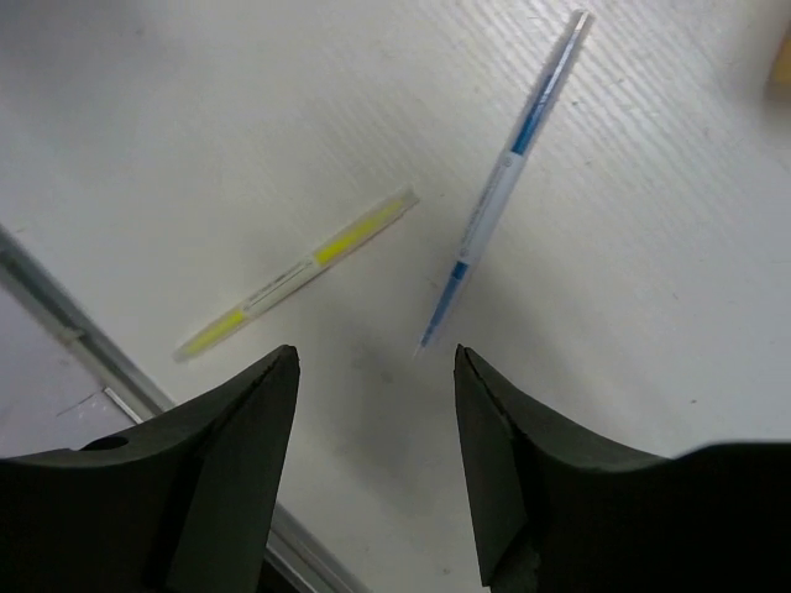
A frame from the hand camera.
[request] Looking at this image, would you say the blue pen at (x=503, y=178) sits within 150 mm of the gripper's fingertips in a direct line? Reply YES or NO.
[reply] YES
[request] Taking the yellow pen at (x=377, y=219) as reference, does the blue pen at (x=503, y=178) lie to the right or left of it in the picture?
[reply] Right
[request] Does a forward translation of 100 mm carry the gripper's fingertips past the point level with the yellow pen at (x=377, y=219)? Reply YES or NO.
[reply] YES
